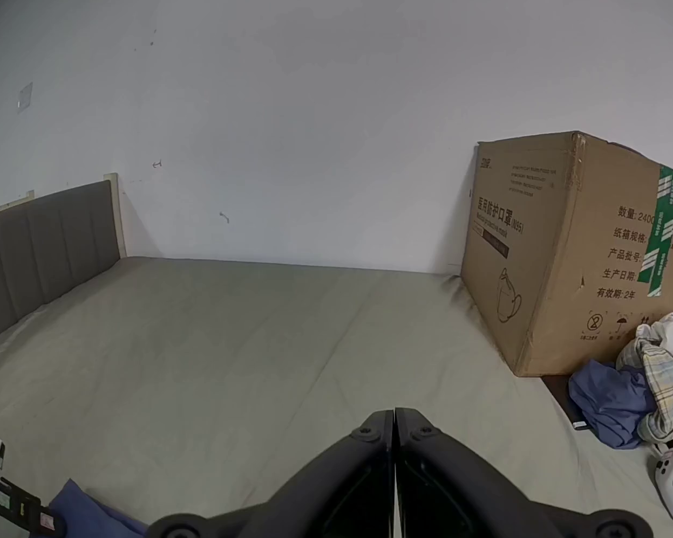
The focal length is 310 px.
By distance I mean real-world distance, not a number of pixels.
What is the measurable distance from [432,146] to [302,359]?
810 mm

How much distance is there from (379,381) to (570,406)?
0.383 metres

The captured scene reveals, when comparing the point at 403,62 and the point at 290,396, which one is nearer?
the point at 290,396

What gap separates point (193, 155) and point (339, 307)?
0.852 metres

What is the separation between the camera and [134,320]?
29.10 inches

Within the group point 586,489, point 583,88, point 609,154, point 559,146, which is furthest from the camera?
point 583,88

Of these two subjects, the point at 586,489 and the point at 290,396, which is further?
the point at 290,396

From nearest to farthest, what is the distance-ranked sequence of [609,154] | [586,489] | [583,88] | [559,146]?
[586,489] → [609,154] → [559,146] → [583,88]

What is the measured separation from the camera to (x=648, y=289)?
0.408 meters

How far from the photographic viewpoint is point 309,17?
869mm

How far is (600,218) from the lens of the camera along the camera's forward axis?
1.295 feet

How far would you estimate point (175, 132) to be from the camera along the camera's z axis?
3.563 ft

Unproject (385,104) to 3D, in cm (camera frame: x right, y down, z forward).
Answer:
(14.4, -56.3, 94.7)

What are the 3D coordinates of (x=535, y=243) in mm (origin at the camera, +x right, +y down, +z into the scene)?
(391, -55, 519)

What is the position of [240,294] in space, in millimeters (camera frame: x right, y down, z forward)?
(-291, 73, 904)

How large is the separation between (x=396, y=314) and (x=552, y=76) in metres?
1.036

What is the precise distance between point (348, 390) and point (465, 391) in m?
0.220

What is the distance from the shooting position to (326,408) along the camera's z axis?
48.5cm

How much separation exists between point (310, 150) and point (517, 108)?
29.83 inches

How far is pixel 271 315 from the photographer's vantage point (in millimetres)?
785

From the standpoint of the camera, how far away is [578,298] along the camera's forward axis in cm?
45.2

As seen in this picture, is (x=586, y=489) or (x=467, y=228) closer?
(x=586, y=489)

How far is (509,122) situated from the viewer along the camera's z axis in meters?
0.886
